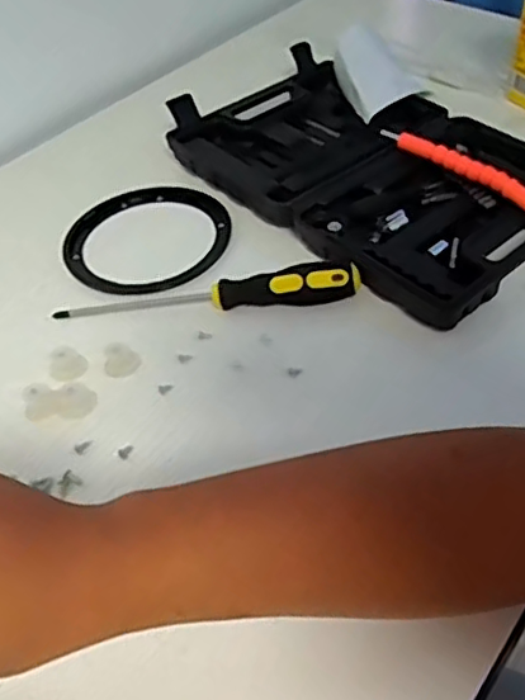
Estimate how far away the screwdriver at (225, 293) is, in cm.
52.9
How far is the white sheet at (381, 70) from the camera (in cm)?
69.6
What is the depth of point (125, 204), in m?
0.589
